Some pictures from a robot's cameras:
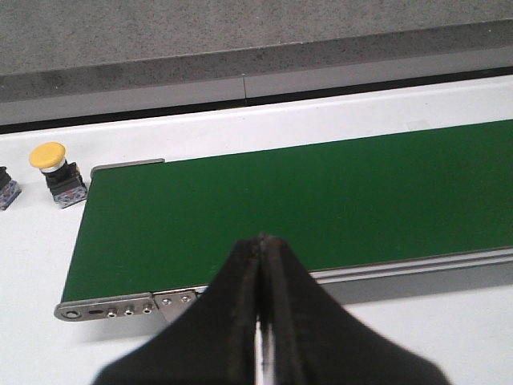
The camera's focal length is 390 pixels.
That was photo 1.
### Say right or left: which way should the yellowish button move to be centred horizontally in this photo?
Right.

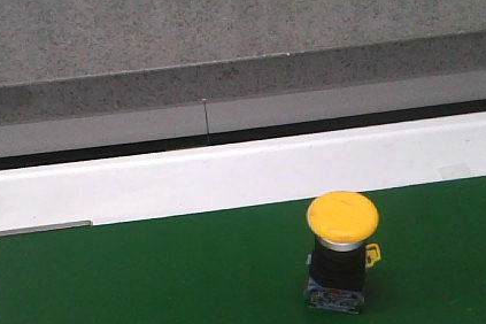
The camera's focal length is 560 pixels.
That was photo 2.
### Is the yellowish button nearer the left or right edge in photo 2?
Right.

